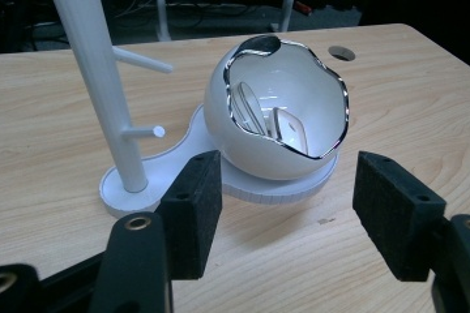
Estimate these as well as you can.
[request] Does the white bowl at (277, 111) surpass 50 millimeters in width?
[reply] Yes
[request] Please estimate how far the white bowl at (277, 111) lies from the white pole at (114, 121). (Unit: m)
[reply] Between the white bowl at (277, 111) and the white pole at (114, 121), the distance is 0.162 meters.
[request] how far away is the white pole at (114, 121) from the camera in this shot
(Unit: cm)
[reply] The estimated depth of the white pole at (114, 121) from the camera is 18.7 centimeters.
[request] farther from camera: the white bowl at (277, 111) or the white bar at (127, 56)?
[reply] From the camera's viewpoint, the farther of the white bowl at (277, 111) and the white bar at (127, 56) is the white bowl.
